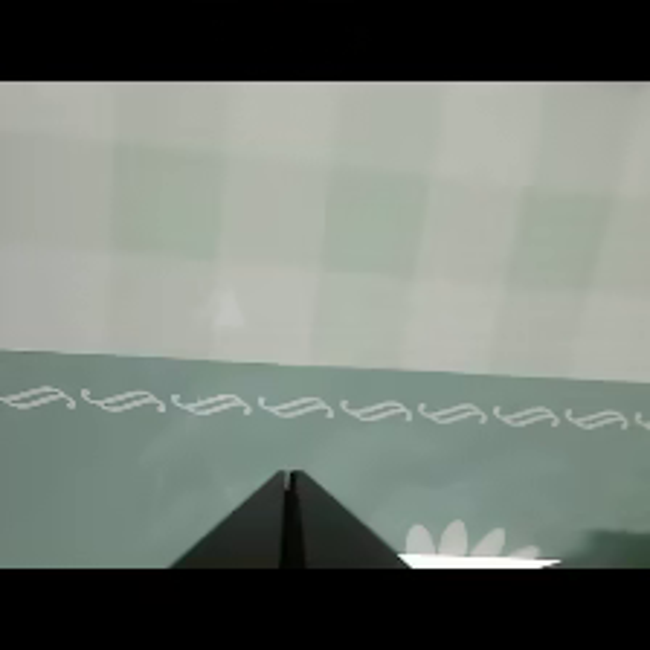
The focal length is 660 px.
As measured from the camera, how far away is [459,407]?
305mm

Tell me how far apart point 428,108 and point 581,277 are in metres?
0.103

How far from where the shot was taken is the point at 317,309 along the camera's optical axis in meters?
0.279

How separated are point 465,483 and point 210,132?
0.644 feet

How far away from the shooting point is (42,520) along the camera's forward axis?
290mm

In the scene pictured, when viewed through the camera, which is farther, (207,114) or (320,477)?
(320,477)

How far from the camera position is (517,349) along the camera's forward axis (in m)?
0.300

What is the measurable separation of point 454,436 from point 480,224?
9.7 cm

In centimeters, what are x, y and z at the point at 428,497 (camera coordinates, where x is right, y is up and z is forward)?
(7.0, -6.5, 31.7)

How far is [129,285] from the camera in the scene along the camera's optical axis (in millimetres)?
264

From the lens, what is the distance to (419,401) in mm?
300

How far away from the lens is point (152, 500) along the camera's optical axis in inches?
11.64

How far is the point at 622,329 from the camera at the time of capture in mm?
305

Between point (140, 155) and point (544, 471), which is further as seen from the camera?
point (544, 471)

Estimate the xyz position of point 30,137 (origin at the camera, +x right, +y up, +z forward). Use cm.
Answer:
(-9.1, 8.1, 24.1)

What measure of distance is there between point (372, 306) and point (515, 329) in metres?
0.067

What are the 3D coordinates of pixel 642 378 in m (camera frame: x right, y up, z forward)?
(0.170, -0.008, 0.315)

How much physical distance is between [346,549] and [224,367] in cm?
15.2

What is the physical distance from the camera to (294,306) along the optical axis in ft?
0.909

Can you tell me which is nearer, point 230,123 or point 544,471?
point 230,123

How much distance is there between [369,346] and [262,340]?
4.7 centimetres
